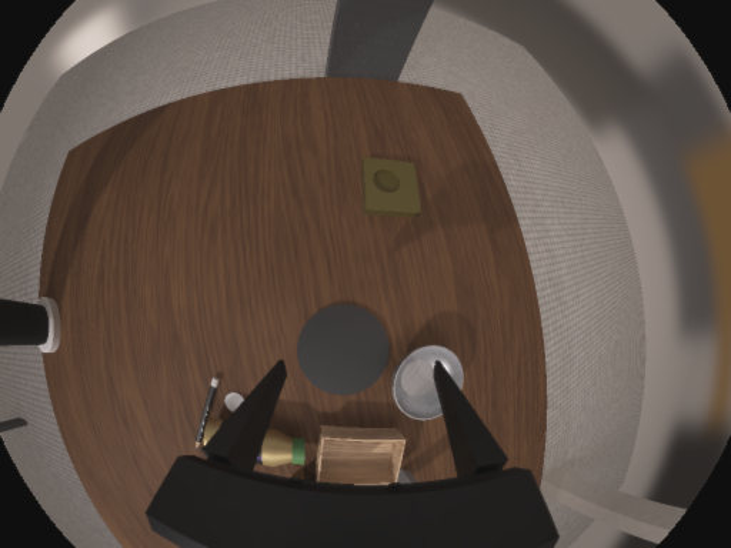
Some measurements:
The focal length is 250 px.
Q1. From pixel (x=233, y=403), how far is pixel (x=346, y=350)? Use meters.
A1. 0.144 m

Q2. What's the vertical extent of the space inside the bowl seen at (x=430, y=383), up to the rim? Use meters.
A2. 0.031 m

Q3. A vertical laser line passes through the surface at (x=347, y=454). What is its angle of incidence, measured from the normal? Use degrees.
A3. 0 degrees

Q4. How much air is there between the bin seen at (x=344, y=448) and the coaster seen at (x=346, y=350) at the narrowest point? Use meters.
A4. 0.040 m

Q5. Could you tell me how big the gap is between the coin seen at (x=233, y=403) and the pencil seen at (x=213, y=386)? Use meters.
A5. 0.013 m

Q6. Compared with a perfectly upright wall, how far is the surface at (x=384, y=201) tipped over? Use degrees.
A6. 89 degrees

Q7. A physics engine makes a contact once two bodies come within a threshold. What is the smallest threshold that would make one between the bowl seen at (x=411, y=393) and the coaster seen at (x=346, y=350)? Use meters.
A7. 0.013 m

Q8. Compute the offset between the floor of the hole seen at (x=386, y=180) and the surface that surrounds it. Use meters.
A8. 0.008 m

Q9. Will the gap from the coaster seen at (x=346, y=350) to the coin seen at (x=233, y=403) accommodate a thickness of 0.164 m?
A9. no

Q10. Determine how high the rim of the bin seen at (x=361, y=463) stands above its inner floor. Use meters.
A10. 0.030 m

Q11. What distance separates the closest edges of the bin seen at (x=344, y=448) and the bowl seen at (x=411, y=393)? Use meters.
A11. 0.027 m

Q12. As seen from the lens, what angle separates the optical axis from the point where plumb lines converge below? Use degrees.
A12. 16 degrees

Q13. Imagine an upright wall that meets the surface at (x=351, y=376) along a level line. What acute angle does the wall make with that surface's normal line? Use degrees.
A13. 0 degrees

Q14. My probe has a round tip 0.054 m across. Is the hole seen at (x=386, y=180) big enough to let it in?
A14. no

